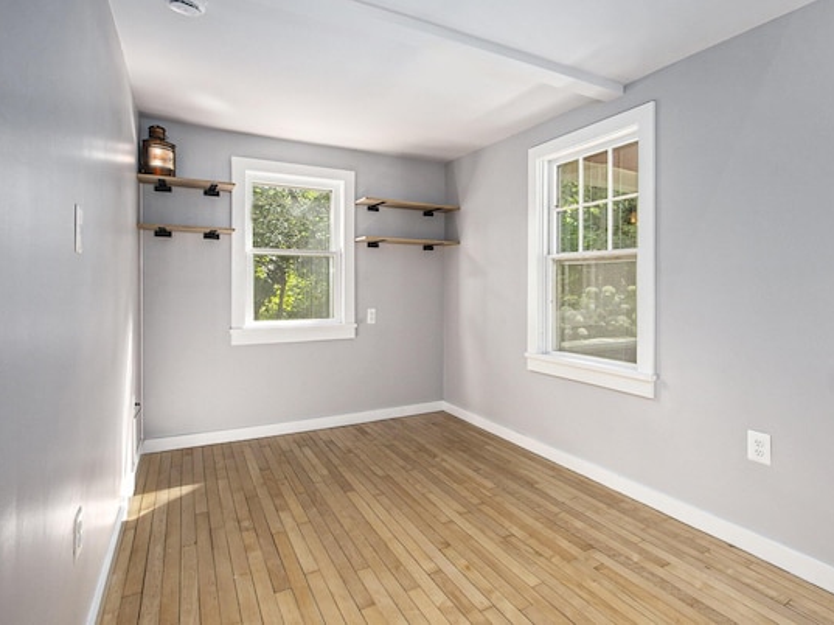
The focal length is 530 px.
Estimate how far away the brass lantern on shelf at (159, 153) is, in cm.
366.4
